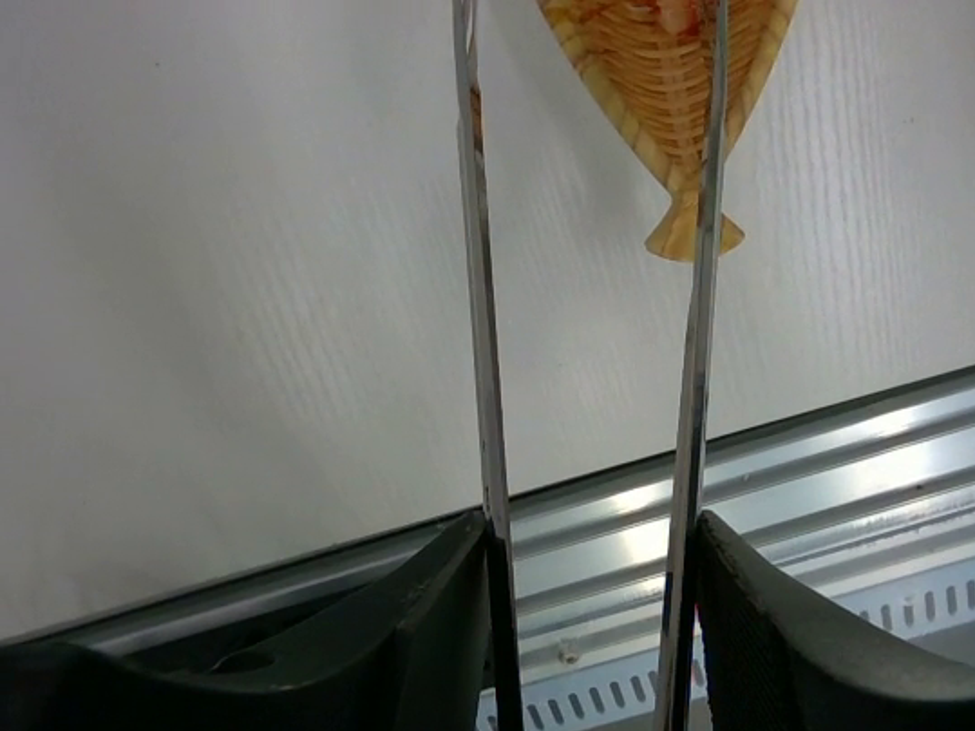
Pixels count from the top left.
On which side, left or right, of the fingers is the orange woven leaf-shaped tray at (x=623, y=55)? Right.
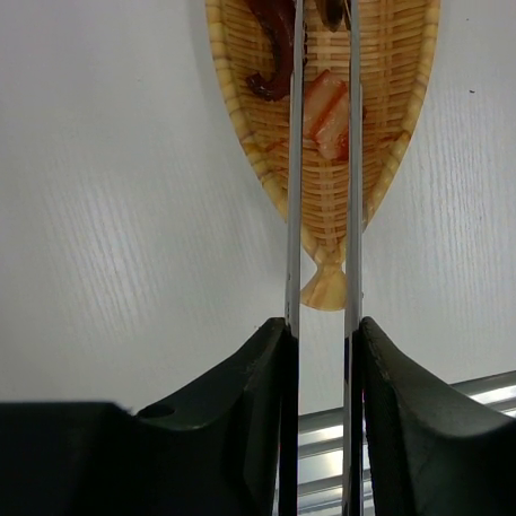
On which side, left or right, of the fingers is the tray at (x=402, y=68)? Right.
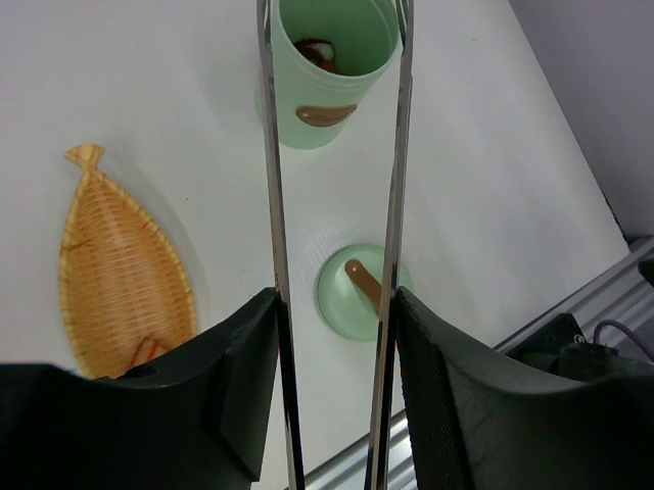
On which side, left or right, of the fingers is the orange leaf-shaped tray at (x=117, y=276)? Left.
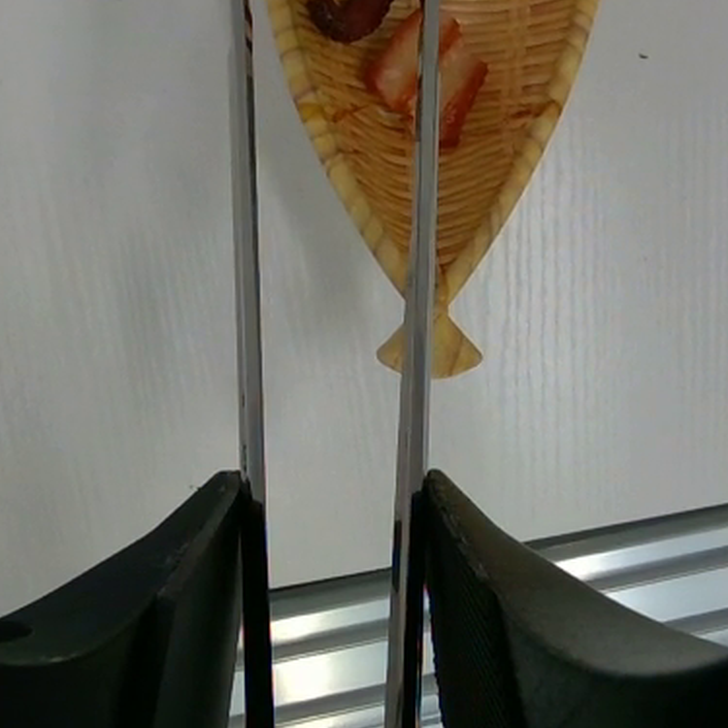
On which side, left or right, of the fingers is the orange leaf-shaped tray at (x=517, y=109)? Right.
